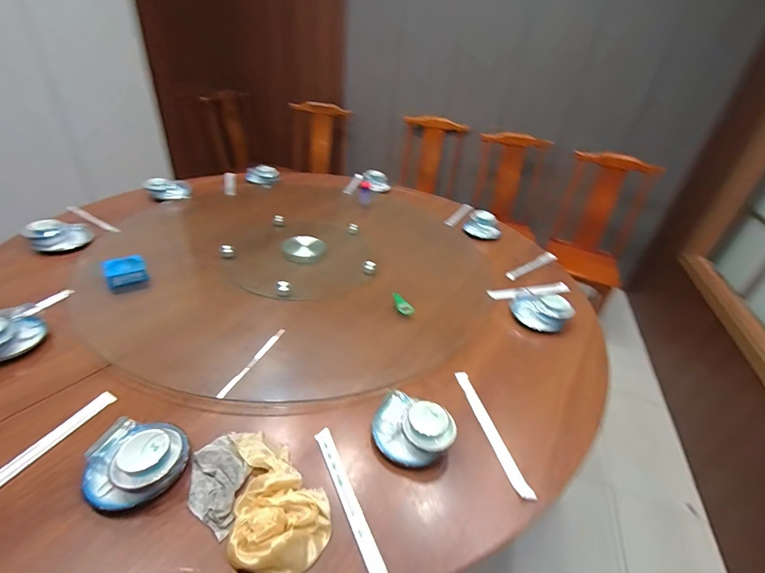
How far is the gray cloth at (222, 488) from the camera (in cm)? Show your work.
Endpoints: (230, 437), (200, 520)
Actual size ≈ 15.5 cm
Size in pixels = √((230 - 200)² + (520 - 437)²) = 88 px
Focal length ≈ 370 px
Distance = focal length × actual size / size in pixels = 370 × 15.5 / 88 = 65.2 cm
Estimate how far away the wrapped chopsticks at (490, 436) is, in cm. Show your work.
Endpoints: (455, 372), (530, 501)
Actual size ≈ 31.9 cm
Size in pixels = √((530 - 455)² + (501 - 372)²) = 149 px
Distance = focal length × actual size / size in pixels = 370 × 31.9 / 149 = 79.2 cm
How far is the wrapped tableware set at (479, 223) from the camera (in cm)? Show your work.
Endpoints: (462, 229), (500, 229)
Actual size ≈ 16.8 cm
Size in pixels = 500 - 462 = 38 px
Distance = focal length × actual size / size in pixels = 370 × 16.8 / 38 = 163.6 cm
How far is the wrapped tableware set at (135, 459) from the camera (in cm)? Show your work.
Endpoints: (85, 456), (189, 456)
Actual size ≈ 18.0 cm
Size in pixels = 189 - 85 = 104 px
Distance = focal length × actual size / size in pixels = 370 × 18.0 / 104 = 64.0 cm
